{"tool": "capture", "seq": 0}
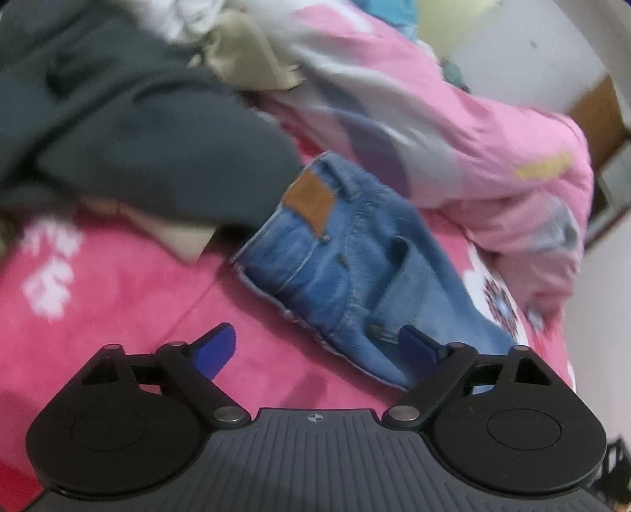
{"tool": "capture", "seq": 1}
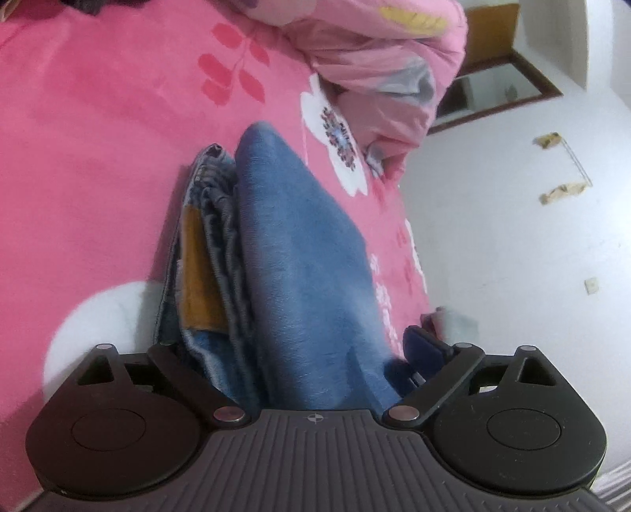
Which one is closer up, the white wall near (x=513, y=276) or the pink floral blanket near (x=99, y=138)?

the pink floral blanket

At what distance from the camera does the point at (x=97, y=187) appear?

106 mm

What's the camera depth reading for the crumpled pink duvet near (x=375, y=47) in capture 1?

471 mm

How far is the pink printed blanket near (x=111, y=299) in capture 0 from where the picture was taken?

139 mm

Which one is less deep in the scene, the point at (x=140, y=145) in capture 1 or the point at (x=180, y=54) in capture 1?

the point at (x=140, y=145) in capture 1

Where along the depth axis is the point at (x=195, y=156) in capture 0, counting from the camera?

151 mm

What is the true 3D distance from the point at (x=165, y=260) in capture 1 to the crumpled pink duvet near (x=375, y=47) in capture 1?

573 mm

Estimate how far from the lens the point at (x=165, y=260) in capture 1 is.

135 mm

